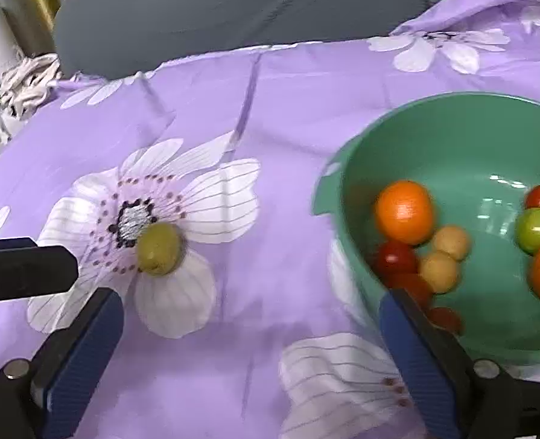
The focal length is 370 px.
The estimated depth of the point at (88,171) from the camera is 40.9 centimetres.
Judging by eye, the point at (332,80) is 43.2 centimetres from the camera.
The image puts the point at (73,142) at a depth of 48.2 centimetres.
